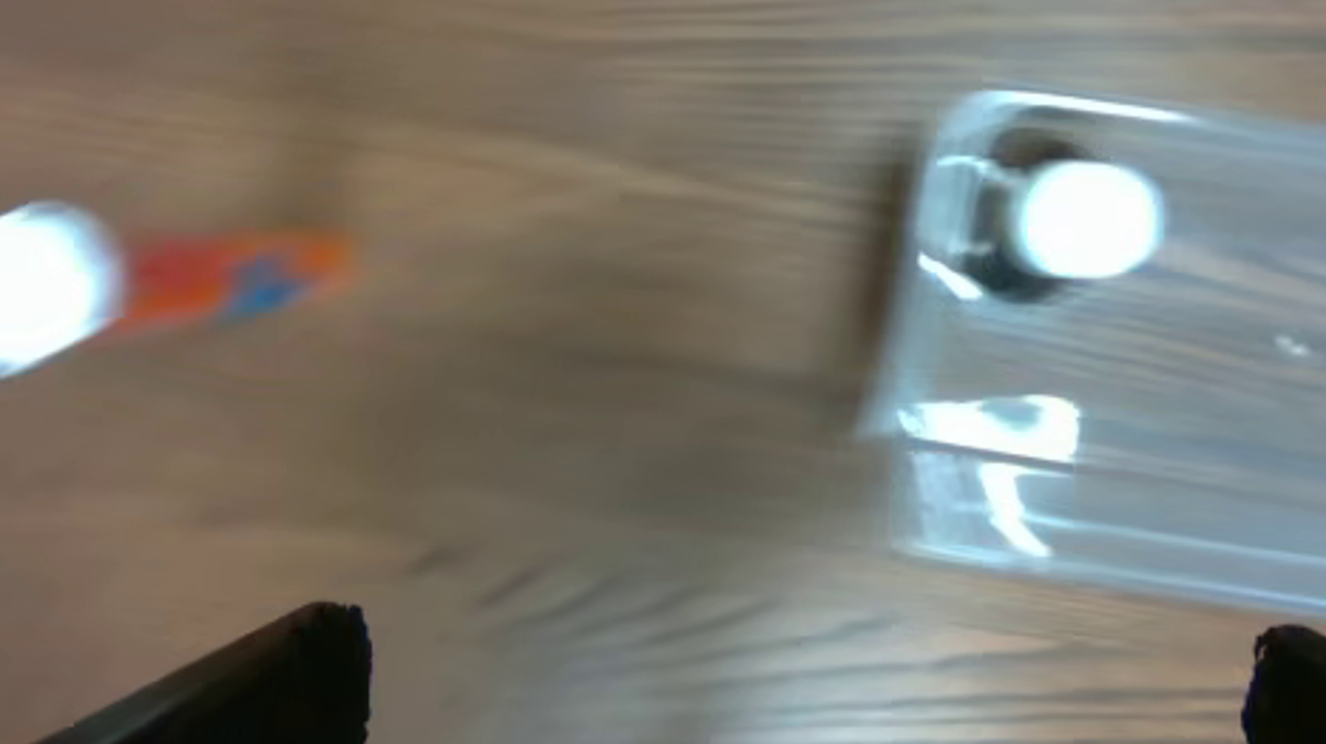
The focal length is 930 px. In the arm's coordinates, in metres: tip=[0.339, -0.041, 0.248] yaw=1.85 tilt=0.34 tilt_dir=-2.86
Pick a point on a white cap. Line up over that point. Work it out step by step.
White cap: at (15, 288)
Going straight down, the gripper lands at: (802, 346)
Error right in the picture ≈ -0.185 m
Error up in the picture ≈ 0.029 m
Picture right, in the arm's axes = (cos(yaw), sin(yaw)) = (cos(1.85), sin(1.85)) = (-0.276, 0.961)
Picture up, in the arm's axes = (-sin(yaw), cos(yaw)) = (-0.961, -0.276)
Move = error right × picture right + error up × picture up = -0.185 × (-0.276, 0.961) + 0.029 × (-0.961, -0.276) = (0.023, -0.186) m
Target = tip + move = (0.339, -0.041) + (0.023, -0.186) = (0.362, -0.227) m
Length of the move = √(0.023² + (-0.186)²) = 0.187 m
Already lined up (within 0.02 m)? 0.187 ≥ 0.02, so no
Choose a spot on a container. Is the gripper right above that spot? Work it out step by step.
Container: at (1296, 359)
Going straight down, the gripper lands at: (802, 346)
Error right in the picture ≈ 0.187 m
Error up in the picture ≈ -0.003 m
Picture right, in the arm's axes = (cos(yaw), sin(yaw)) = (cos(1.85), sin(1.85)) = (-0.276, 0.961)
Picture up, in the arm's axes = (-sin(yaw), cos(yaw)) = (-0.961, -0.276)
Move = error right × picture right + error up × picture up = 0.187 × (-0.276, 0.961) + (-0.003) × (-0.961, -0.276) = (-0.049, 0.181) m
Target = tip + move = (0.339, -0.041) + (-0.049, 0.181) = (0.290, 0.140) m
Length of the move = √((-0.049)² + 0.181²) = 0.188 m
Lined up (within 0.02 m)? 0.188 ≥ 0.02, so no
